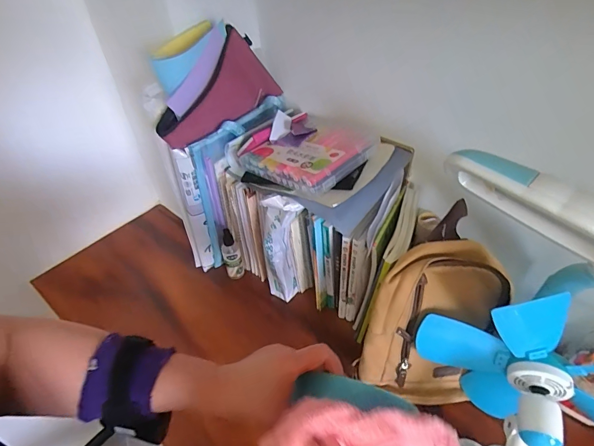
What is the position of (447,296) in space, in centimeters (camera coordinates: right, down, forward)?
(21.6, 10.6, 51.5)

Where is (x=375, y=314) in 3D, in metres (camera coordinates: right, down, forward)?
(0.116, 0.135, 0.531)

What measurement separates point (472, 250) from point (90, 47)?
81.9cm

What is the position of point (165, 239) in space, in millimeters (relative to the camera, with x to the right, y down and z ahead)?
(-355, 44, 968)

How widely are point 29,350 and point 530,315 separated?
20.35 inches

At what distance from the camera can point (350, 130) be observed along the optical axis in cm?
63.7

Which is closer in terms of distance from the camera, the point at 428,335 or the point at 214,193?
the point at 428,335

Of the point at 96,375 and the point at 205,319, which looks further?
the point at 205,319

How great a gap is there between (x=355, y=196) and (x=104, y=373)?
15.96 inches

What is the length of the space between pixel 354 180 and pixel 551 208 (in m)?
0.293

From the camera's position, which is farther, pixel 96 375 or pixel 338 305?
pixel 338 305

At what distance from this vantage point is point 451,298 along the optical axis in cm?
51.6

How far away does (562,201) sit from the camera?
13.62 inches

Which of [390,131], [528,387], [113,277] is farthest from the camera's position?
[113,277]

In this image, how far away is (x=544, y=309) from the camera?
401mm

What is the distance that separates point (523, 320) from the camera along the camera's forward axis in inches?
16.42

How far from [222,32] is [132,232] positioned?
62.3 cm

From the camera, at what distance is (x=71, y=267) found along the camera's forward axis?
35.86 inches

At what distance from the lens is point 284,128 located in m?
0.679

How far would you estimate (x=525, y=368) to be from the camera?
457mm

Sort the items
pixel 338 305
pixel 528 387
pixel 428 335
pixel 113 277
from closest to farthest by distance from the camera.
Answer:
1. pixel 528 387
2. pixel 428 335
3. pixel 338 305
4. pixel 113 277

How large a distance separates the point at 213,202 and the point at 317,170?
0.275 meters

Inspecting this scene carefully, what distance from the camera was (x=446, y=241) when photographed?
49.6 centimetres
